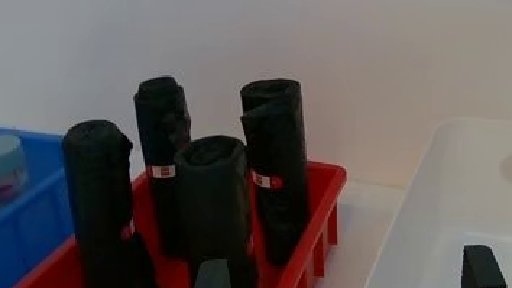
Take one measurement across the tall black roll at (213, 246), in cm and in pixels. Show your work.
Real span ≈ 3.8 cm
Edge pixels: (188, 249), (250, 243)
Span in pixels = sqrt((250 - 188)^2 + (249 - 243)^2) = 62 px
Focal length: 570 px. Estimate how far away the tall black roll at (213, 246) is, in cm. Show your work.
Depth = focal length * real span / span in pixels = 570 * 3.8 / 62 = 34.9 cm
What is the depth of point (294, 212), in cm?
46.0
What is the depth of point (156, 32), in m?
0.626
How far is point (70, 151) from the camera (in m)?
0.357
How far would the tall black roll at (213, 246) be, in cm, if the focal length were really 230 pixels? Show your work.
Depth = focal length * real span / span in pixels = 230 * 3.8 / 62 = 14.1 cm
